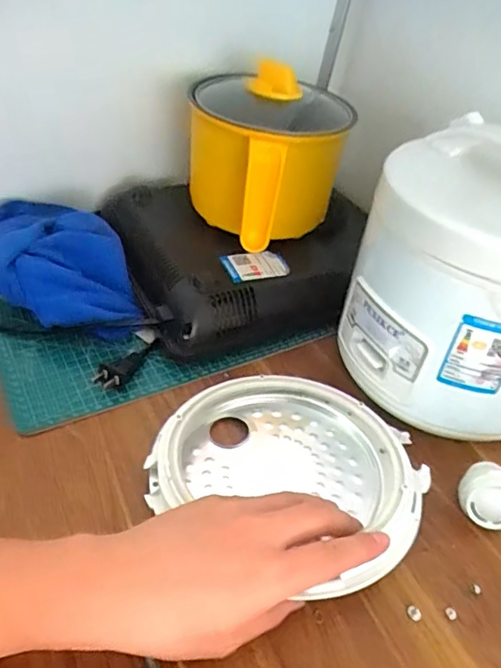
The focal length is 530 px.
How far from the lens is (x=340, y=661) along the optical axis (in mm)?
326

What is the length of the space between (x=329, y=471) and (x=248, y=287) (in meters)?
0.196

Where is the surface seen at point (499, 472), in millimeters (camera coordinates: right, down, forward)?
(183, 102, 389)

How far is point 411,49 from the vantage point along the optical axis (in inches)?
29.82

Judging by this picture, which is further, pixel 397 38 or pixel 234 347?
pixel 397 38

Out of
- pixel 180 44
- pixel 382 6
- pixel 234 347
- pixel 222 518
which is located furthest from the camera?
pixel 382 6

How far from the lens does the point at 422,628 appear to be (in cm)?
34.7

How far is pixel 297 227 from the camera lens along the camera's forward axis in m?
0.554

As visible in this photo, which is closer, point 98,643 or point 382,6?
point 98,643

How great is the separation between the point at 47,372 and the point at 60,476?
11.3 cm

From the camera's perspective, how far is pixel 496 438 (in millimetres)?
446

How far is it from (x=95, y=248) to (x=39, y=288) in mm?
68

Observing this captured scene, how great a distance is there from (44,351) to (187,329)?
0.449 ft

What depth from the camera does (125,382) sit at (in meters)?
0.467

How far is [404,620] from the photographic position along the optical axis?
34.9cm

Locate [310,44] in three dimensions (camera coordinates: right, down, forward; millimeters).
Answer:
(72, -350, 638)

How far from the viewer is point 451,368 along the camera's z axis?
0.395 metres

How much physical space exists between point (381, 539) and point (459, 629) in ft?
0.287

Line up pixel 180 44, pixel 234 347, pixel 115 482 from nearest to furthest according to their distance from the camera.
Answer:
pixel 115 482 < pixel 180 44 < pixel 234 347

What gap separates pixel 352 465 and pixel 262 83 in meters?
0.354

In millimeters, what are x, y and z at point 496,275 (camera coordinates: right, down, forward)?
(162, -39, 348)

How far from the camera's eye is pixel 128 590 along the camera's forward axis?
268 millimetres
